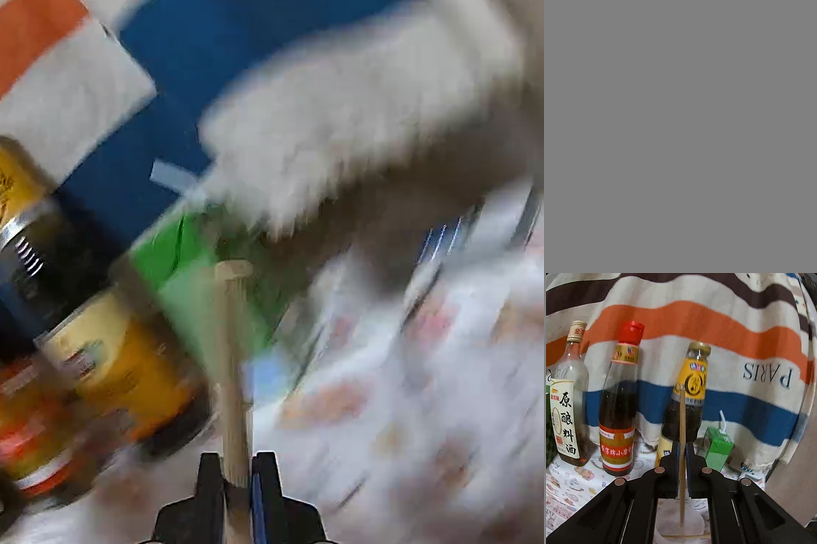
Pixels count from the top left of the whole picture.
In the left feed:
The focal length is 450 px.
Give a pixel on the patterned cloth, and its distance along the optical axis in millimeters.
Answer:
(491, 384), 209 millimeters

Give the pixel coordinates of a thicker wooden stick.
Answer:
(233,384)

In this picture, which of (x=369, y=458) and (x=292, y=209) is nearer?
(x=292, y=209)

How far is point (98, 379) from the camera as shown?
9.27 inches

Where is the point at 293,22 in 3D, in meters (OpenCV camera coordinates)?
(0.011, -0.106, 0.168)

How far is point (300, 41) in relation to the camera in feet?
0.54

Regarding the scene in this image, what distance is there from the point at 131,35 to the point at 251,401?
7.71 inches

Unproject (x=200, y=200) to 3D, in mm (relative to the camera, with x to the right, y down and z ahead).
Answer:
(-43, -45, 274)

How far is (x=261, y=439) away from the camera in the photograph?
0.22 meters

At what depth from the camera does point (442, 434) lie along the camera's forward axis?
0.22 m

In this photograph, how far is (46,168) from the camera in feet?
0.87

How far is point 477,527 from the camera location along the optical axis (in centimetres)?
22.9

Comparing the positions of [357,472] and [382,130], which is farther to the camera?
[357,472]

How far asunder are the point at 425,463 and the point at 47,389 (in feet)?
0.86

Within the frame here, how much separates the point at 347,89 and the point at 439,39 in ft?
0.21

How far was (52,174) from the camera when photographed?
0.881 ft

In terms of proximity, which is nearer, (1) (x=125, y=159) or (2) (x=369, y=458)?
(2) (x=369, y=458)

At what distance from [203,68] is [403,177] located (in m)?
0.20

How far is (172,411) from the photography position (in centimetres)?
24.5
